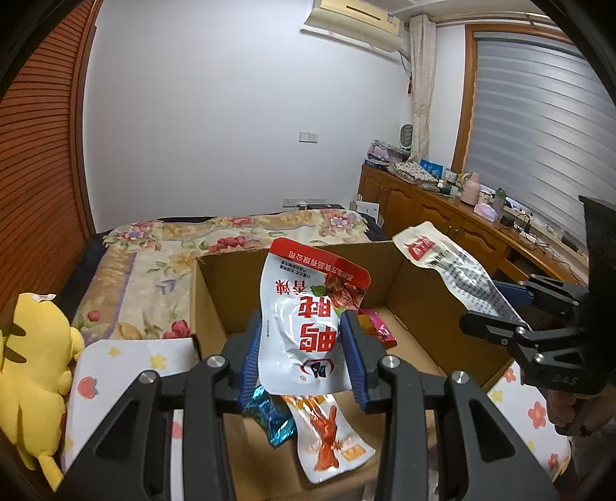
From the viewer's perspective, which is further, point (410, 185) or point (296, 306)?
point (410, 185)

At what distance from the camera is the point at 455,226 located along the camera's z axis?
1282 millimetres

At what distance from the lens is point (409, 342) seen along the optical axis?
0.321m

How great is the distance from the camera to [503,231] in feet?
3.385

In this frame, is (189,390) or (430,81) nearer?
(189,390)

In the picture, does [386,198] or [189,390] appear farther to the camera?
[386,198]

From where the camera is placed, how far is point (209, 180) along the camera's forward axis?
174.2 centimetres

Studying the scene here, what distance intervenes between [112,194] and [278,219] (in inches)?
59.69

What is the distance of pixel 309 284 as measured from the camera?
134mm

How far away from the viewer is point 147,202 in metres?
1.609

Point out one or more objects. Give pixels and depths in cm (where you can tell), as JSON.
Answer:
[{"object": "open cardboard box", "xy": [216, 293], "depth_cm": 26.0}, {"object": "pink packet", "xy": [379, 328], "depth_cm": 33.3}, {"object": "floral cover", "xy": [162, 254], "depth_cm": 86.3}, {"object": "wooden cabinet", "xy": [443, 220], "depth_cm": 137.1}, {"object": "blue wrapper", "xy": [273, 416], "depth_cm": 19.5}, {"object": "yellow plush toy", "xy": [31, 366]}]

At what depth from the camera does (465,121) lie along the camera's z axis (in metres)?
1.356

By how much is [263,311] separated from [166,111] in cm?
191.2

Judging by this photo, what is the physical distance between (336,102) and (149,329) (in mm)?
2063

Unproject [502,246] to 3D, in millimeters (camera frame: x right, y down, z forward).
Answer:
(1082, -51, 972)

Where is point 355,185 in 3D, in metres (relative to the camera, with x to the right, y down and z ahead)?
(0.493, -0.702, 2.253)

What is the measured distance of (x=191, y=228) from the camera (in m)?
1.087

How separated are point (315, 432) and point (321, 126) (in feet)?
6.816
